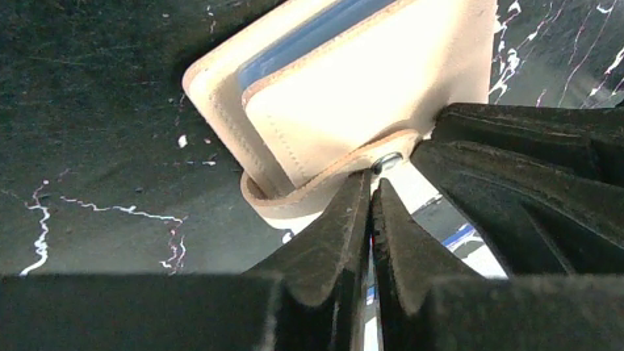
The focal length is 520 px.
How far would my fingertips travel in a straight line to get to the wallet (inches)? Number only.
1.9
